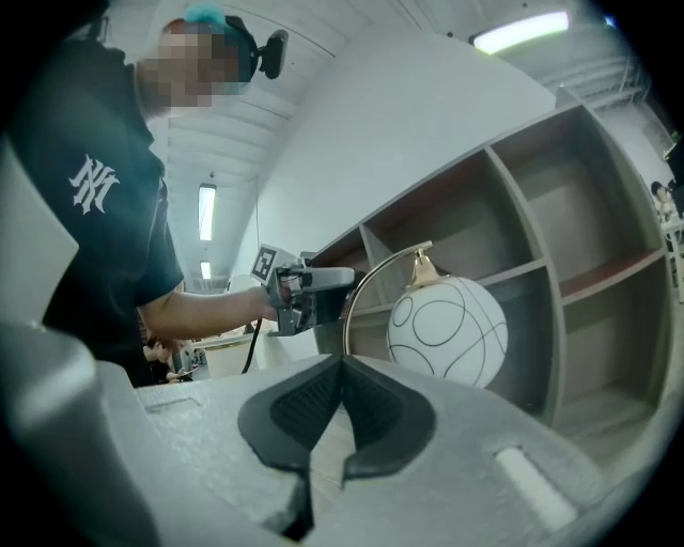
### Report the depth value at the globe at pixel (448, 329). Use a full sentence.
From the viewpoint of this photo, the globe at pixel (448, 329) is 11.3 centimetres away.

### Is the surface at (281, 206) at less than 69 centimetres from the camera? (Y/N)
N

### If you stretched a string from the globe at pixel (448, 329) straight to the surface at (281, 206), how long would it be? Use a full sentence.
Between the globe at pixel (448, 329) and the surface at (281, 206), the distance is 123.9 centimetres.

